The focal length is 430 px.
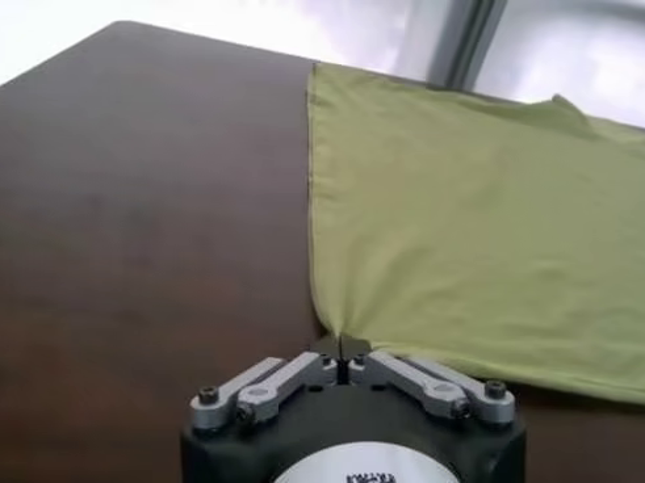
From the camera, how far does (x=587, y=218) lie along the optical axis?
46.4 centimetres

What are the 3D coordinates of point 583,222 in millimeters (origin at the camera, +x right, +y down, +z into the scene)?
(278, -20, 456)

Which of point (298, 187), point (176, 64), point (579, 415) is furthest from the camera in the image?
point (176, 64)

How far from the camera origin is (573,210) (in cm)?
46.8

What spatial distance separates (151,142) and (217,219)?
130 millimetres

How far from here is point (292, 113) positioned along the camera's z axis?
51.5 cm

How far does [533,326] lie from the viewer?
1.089 feet

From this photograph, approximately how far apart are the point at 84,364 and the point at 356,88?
483mm

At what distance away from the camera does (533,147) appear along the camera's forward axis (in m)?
0.560

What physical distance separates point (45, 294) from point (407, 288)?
250 mm

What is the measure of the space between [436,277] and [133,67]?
44.6cm

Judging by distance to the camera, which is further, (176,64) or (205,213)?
(176,64)

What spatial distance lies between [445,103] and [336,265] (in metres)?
0.386

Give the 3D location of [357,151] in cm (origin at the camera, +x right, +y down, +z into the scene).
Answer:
(3.9, -9.9, 47.5)

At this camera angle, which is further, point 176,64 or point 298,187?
point 176,64

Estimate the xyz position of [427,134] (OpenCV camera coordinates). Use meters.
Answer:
(0.129, -0.132, 0.532)

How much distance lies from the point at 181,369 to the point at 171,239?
11.3 cm

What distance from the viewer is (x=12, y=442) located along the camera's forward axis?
207 millimetres

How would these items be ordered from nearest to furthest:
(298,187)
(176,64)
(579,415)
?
(579,415), (298,187), (176,64)

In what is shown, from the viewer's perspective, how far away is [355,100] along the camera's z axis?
56.9cm

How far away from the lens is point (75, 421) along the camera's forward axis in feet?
0.718

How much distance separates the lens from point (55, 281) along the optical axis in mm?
280

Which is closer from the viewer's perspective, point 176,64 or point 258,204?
point 258,204
